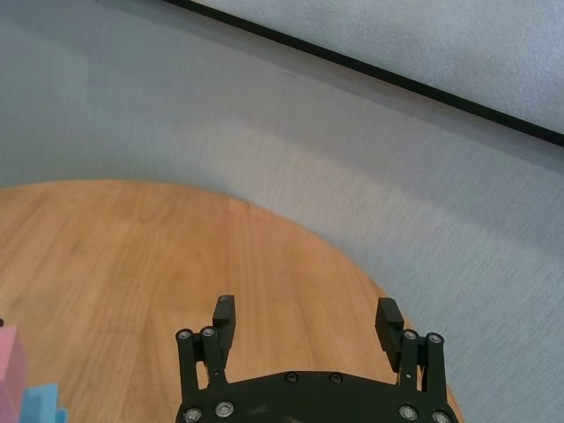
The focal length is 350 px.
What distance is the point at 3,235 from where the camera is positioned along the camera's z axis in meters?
0.357

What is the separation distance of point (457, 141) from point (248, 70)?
0.287 metres

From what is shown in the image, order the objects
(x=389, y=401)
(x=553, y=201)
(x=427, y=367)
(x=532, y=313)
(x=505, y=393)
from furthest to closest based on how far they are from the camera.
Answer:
(x=505, y=393)
(x=532, y=313)
(x=553, y=201)
(x=427, y=367)
(x=389, y=401)

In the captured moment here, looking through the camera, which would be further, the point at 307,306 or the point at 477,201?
the point at 477,201

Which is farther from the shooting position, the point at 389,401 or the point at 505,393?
the point at 505,393

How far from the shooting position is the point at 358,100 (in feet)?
1.443

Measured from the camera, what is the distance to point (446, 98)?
1.246 feet

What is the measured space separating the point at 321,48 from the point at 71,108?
0.473 metres

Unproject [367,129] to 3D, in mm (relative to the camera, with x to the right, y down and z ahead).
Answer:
(111, -109, 450)

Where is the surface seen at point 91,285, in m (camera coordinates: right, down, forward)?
(-0.186, 0.071, 0.337)

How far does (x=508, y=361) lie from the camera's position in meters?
0.508

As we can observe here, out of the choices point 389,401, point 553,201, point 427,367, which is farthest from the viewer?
point 553,201

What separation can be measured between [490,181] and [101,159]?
2.069 ft

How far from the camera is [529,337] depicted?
1.582 feet

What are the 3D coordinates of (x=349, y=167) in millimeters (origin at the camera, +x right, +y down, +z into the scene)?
(93, -63, 480)

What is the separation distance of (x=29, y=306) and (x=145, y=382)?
0.127 meters

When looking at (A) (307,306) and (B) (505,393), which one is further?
(B) (505,393)

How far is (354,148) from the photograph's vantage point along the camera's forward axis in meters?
0.467

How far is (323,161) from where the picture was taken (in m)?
0.489

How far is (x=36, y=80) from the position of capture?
0.621 m

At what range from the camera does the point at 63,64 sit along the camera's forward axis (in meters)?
0.586

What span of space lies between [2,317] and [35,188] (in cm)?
20.8

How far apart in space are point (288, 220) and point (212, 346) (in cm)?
41.6
